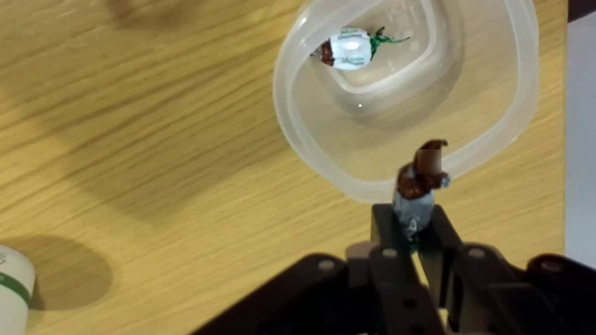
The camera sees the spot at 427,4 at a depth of 0.253 metres.
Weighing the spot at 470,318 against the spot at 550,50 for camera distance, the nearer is the spot at 470,318.
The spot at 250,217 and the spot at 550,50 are 0.236 metres apart.
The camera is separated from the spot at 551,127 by 0.329 metres.
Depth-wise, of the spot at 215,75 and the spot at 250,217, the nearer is the spot at 215,75.
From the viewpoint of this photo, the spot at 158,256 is 0.353 metres away.
